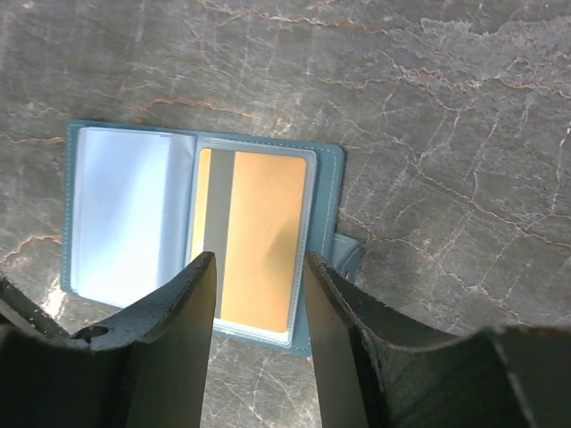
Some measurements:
Does the end effector have to travel left to line up with the wallet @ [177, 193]?
Yes
What is the remaining forward travel for the fingers to reach the wallet? Answer in cm. Round it. Tell me briefly.
5cm in the pointing direction.
